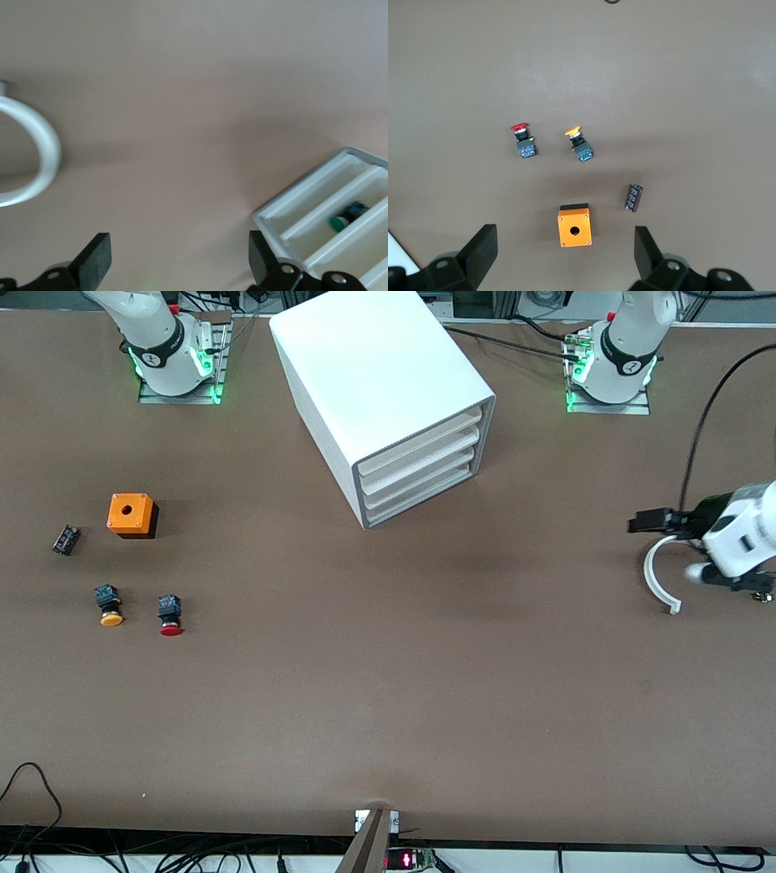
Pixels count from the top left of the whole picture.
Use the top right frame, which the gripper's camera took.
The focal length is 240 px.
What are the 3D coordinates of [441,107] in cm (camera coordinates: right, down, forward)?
(-33.6, -9.2, 55.2)

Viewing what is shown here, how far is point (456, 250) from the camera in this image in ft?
2.01

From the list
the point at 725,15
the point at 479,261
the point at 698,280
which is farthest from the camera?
the point at 725,15

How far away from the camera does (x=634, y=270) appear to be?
61.9 centimetres

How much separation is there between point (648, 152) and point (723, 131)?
0.603 ft

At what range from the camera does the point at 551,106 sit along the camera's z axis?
0.55 m

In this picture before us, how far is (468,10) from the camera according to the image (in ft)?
1.69

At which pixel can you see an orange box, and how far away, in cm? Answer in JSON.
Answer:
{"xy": [575, 227], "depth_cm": 55.0}

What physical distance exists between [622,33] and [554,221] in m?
0.48

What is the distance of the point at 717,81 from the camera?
1.760 ft

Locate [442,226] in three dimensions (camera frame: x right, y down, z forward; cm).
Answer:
(-36.4, 20.7, 60.2)

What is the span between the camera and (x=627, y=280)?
624 millimetres

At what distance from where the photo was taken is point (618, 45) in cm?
52.5

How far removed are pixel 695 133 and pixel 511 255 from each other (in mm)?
561

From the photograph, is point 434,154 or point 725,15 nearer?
point 725,15

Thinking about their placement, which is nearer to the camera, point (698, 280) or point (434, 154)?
point (698, 280)

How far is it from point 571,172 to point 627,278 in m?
0.33

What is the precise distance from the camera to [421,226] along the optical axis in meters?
0.60
